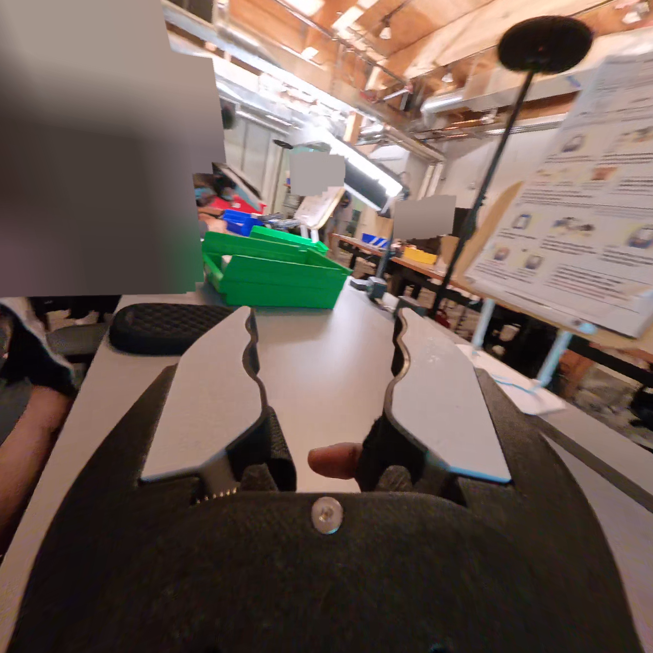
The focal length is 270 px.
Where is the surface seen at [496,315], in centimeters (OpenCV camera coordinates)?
(112.9, -7.3, 181.7)

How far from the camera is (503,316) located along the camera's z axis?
1.822m

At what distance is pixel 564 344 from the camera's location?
1.523ft

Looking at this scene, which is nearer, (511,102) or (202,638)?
(202,638)

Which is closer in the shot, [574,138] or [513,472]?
[513,472]

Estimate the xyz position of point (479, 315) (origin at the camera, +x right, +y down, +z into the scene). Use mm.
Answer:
(2320, -163, 4166)

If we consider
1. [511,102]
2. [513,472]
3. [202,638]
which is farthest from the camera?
[511,102]

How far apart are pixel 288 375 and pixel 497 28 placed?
4.458m

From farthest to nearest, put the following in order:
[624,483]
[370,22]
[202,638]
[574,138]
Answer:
[370,22], [574,138], [624,483], [202,638]

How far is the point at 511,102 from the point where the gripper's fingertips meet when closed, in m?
4.518

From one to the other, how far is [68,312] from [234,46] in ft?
14.865

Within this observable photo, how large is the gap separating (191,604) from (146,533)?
0.017 metres

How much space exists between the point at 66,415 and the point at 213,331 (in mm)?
254

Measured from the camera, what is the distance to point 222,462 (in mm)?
64

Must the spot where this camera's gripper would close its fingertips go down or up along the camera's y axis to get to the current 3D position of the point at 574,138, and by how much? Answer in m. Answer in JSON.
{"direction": "up", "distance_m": 0.334}

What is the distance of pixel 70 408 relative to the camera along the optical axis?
259mm

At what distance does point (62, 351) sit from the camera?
38.5cm

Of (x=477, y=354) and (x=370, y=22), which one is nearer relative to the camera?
(x=477, y=354)

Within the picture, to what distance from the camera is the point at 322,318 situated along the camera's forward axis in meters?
0.597

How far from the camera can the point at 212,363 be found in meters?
0.090

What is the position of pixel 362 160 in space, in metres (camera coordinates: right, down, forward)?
(0.118, -0.546, 0.902)

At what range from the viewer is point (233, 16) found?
373.8 cm

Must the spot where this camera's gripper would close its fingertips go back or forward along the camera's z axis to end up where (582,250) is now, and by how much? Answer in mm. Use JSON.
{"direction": "forward", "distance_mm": 297}

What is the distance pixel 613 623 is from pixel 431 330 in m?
0.080

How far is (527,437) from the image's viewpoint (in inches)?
2.70

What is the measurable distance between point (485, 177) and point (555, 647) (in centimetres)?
192.5

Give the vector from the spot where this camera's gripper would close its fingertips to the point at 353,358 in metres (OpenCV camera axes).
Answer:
(0.046, 0.063, 0.323)
